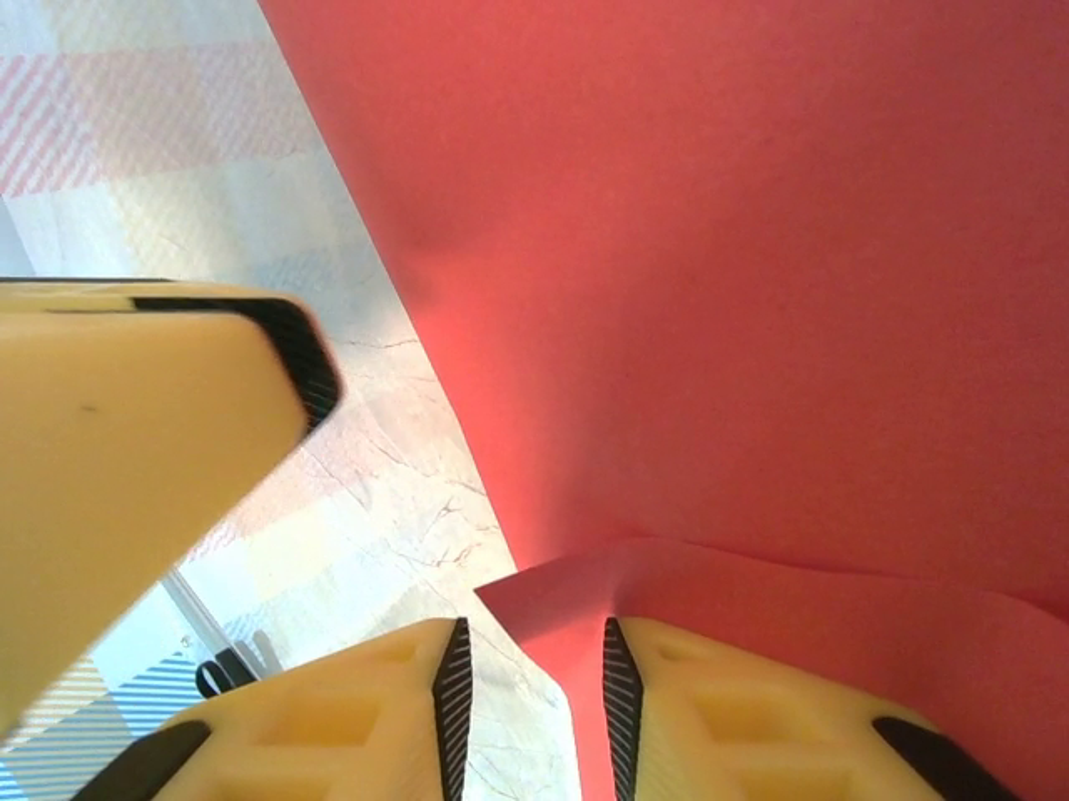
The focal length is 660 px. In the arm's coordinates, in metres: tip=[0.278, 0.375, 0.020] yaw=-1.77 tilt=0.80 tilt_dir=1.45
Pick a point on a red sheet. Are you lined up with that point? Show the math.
Red sheet: pixel (725, 257)
Going straight down, the gripper lands at: (567, 625)
Offset right in the image ≈ 0.016 m
Offset up in the image ≈ 0.058 m
Image right, in the arm's axes = (cos(yaw), sin(yaw)) = (cos(-1.77), sin(-1.77)) = (-0.198, -0.980)
Image up, in the arm's axes = (-sin(yaw), cos(yaw)) = (0.980, -0.198)
Move = offset right * image right + offset up * image up = 0.016 * (-0.198, -0.980) + 0.058 * (0.980, -0.198) = (0.054, -0.027) m
Target = tip + move = (0.278, 0.375) + (0.054, -0.027) = (0.332, 0.348) m
Length of the move = sqrt(0.054^2 + (-0.027)^2) = 0.060 m
Lined up (within 0.02 m)? 0.060 >= 0.02, so no
